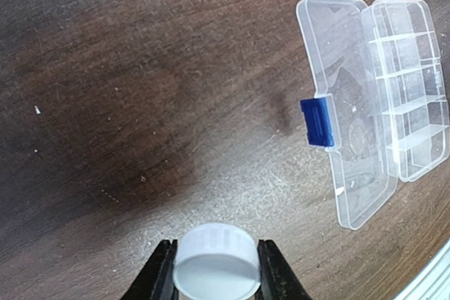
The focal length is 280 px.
Prompt: If you spun the picture half a turn, which of the lid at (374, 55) or the white bottle cap at (216, 267) would sit higher in the frame?
Response: the white bottle cap

Prompt: Scrolling through this picture from its upper end, which of the lid or the white bottle cap at (216, 267) do you come across first?
Response: the lid

Prompt: If a card slides sideways across the lens and the white bottle cap at (216, 267) is still visible after the lid is hidden, which side did the card come from, right or left?
Response: right

Prompt: To swap the places of the white bottle cap at (216, 267) and the lid, which way in the image must the white bottle cap at (216, 267) move, left or right?
Response: right

Prompt: After exchanging the positions of the white bottle cap at (216, 267) and the lid, would the camera see the lid as the nearer of the two?
Response: yes

Prompt: To stretch a string straight from the camera to one object, which needs the longer string, the white bottle cap at (216, 267) or the lid?
Response: the lid

